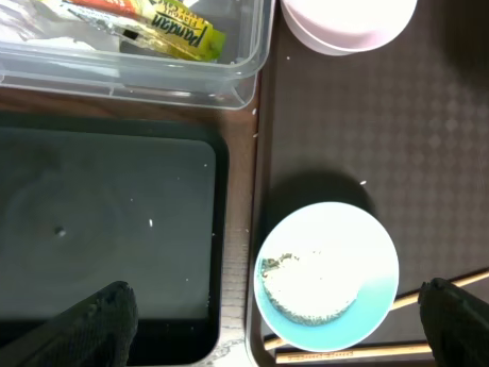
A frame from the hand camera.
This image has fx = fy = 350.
<question>what's the forward distance to the black tray at (174, 340) from the fingertips along the tool axis
(1) 3 in
(2) 5 in</question>
<answer>2</answer>
<question>How far should I advance the hand so its fingertips are level with the light-blue bowl at (329, 223)?
(1) 13 in
(2) 7 in
(3) 24 in
(4) 45 in</question>
<answer>2</answer>
<question>Am I to the right of the black tray at (174, 340), meaning I should slide left?
(1) No
(2) Yes</question>
<answer>2</answer>
<question>Test item: indicate whether the light-blue bowl at (329, 223) is located left or right of the gripper.
(1) right
(2) left</question>
<answer>1</answer>
<question>In this camera frame, is the black tray at (174, 340) above or below where the gripper is pointing, i.e. should it move up or down?
(1) down
(2) up</question>
<answer>1</answer>
